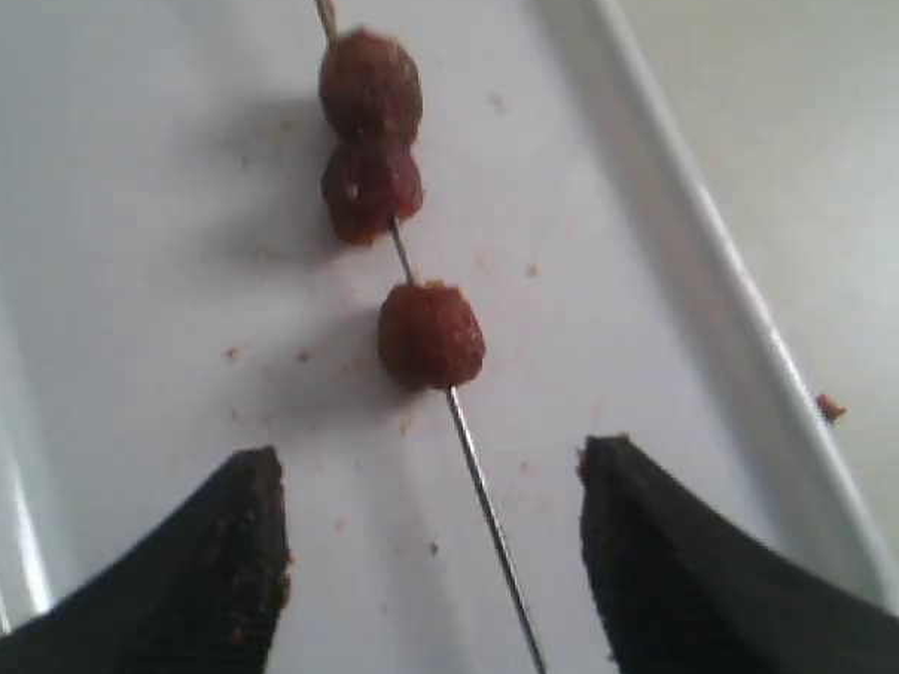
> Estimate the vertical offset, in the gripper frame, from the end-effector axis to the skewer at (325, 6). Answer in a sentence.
Move the gripper 3.0 inches up.
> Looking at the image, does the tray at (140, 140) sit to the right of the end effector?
No.
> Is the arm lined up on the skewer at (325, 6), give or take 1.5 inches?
No.
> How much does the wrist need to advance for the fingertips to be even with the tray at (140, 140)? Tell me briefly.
3.4 inches from the fingertips.
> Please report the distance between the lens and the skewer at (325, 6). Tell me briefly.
Estimated at 8.1 inches.
